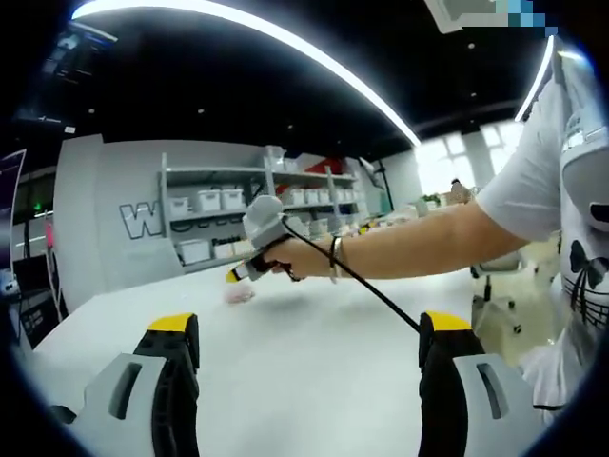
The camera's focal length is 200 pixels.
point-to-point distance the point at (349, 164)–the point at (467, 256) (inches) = 200.5
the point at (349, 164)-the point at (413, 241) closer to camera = point at (413, 241)
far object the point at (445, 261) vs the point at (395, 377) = point at (445, 261)
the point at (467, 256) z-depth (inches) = 7.7
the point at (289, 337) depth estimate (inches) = 8.8
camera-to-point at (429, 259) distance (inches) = 8.7
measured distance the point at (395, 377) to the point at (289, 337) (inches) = 5.5
